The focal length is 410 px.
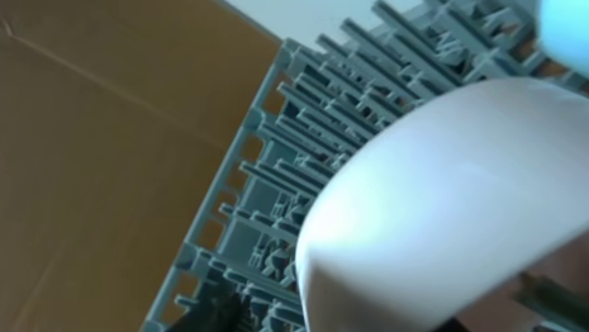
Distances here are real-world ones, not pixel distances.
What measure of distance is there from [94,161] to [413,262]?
2.011 feet

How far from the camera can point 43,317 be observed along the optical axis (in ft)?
1.915

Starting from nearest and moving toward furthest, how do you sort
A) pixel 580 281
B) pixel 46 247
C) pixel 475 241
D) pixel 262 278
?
pixel 475 241 < pixel 580 281 < pixel 262 278 < pixel 46 247

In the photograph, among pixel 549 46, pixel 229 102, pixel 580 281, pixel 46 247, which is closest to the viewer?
pixel 580 281

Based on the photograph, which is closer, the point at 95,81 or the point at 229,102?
the point at 95,81

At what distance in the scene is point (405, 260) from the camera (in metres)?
0.082

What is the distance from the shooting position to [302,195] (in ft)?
1.554

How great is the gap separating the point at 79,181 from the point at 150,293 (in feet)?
0.645

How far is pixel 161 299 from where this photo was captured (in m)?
0.478

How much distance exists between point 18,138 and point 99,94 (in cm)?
11.9

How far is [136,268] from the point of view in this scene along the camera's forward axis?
631 millimetres

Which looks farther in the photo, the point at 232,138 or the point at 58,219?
the point at 232,138

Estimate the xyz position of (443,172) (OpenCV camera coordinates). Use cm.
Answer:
(3.2, 0.2, 8.7)

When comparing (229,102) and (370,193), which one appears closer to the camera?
(370,193)

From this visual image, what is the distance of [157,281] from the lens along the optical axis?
2.111 ft

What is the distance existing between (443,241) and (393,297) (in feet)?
0.049

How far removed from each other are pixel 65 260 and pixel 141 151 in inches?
7.29

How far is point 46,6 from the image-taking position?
22.82 inches

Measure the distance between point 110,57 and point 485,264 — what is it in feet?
2.115

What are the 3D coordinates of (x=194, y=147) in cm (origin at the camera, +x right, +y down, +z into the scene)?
(-15.9, -2.9, 66.5)

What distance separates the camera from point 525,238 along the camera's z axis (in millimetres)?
72

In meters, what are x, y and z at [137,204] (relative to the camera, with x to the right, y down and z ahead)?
(-0.236, 0.058, 0.632)

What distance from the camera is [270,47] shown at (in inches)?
28.08
